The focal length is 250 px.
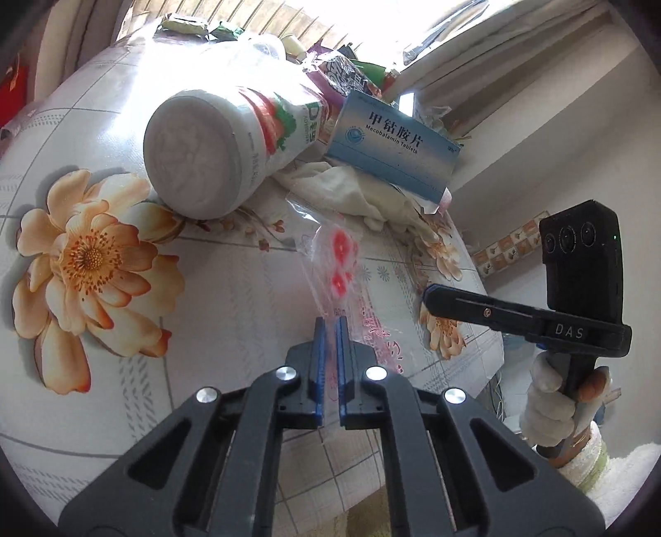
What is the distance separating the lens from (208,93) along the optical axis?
2.92 inches

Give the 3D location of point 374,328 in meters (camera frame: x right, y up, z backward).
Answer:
(0.029, -0.045, -0.166)

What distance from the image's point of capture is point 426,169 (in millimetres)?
233

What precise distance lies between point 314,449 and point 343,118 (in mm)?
243

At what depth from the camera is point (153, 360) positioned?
0.08 m

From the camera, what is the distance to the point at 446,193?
14.76 inches

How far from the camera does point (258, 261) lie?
0.446 feet

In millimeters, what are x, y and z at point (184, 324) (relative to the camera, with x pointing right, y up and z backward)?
(-63, -27, -94)

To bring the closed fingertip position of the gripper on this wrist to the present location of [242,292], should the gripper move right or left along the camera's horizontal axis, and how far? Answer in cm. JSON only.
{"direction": "left", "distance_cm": 4.4}

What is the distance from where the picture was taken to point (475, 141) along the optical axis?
1188 millimetres

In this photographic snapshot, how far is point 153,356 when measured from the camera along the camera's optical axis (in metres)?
0.08

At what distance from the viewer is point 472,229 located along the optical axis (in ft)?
5.57

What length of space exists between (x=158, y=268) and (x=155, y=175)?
1.79 inches

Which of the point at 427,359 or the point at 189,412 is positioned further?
the point at 427,359

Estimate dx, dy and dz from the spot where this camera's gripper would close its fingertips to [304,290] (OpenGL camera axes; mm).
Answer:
(-16, 19, -16)

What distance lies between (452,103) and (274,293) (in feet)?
4.97

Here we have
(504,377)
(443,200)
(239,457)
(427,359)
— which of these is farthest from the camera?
(504,377)

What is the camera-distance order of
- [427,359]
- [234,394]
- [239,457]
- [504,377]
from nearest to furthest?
[239,457], [234,394], [427,359], [504,377]

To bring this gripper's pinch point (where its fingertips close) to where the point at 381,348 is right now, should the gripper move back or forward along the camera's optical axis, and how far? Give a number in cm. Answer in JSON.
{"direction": "forward", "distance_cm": 2.8}

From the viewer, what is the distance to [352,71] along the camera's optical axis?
0.26 m

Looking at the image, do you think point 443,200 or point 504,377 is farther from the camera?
point 504,377

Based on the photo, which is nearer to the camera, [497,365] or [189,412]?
[189,412]

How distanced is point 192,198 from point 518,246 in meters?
1.69

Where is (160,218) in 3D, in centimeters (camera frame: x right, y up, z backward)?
(-8.7, 2.3, -10.7)

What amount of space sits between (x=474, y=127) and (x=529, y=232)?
720mm

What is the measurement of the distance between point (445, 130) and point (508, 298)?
46.83 inches

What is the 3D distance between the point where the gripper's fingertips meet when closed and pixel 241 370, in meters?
0.05
